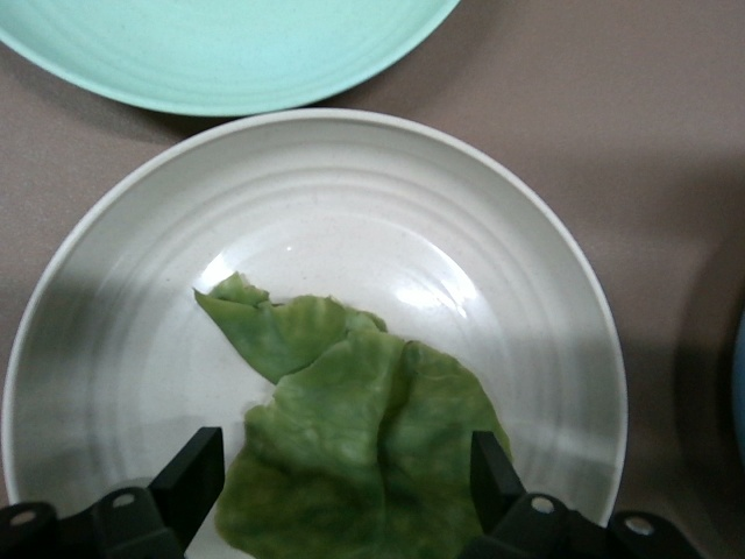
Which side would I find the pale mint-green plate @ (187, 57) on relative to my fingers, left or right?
left
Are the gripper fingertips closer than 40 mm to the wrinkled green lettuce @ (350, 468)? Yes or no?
yes
